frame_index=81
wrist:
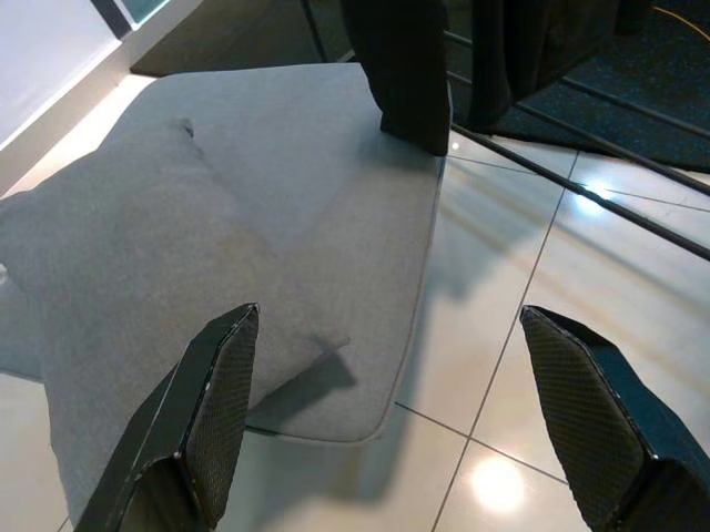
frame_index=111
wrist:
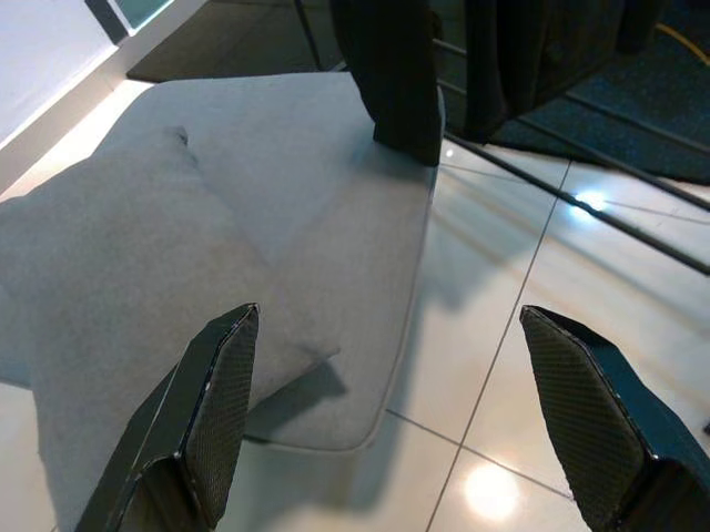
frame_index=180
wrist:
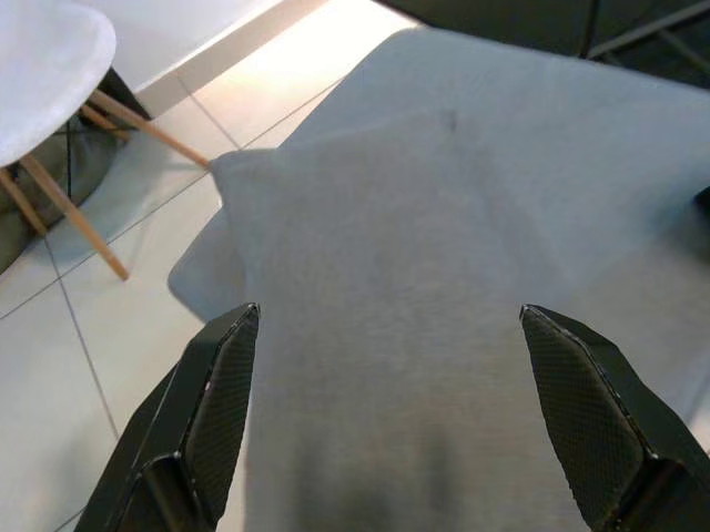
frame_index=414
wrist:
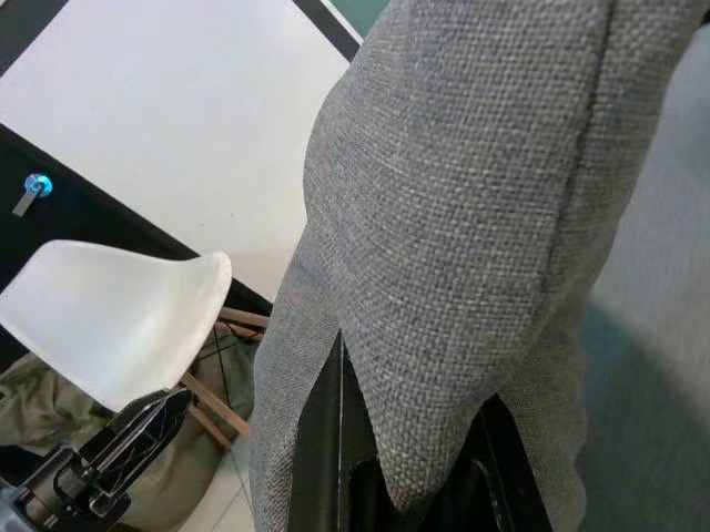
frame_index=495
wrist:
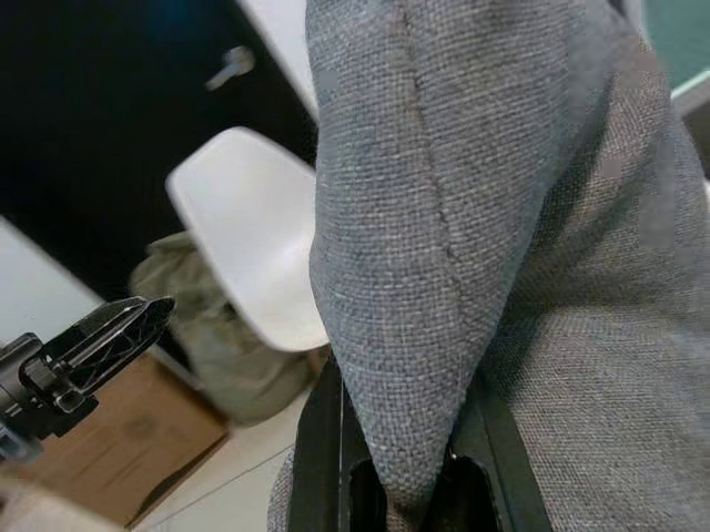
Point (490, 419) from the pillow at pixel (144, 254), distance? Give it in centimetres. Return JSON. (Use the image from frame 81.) {"result_cm": 57.1}
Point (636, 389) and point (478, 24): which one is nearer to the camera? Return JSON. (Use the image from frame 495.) {"result": "point (478, 24)"}
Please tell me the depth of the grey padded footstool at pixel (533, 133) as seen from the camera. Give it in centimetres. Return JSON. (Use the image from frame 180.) {"result_cm": 52.8}
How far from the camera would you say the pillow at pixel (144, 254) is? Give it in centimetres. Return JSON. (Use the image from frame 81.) {"result_cm": 40.0}
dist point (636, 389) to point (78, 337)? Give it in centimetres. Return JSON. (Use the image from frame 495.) {"result_cm": 28.1}
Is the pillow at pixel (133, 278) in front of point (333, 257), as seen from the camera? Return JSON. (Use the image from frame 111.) {"result": true}
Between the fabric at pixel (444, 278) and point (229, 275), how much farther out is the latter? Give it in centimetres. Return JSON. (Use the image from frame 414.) {"result_cm": 97.7}
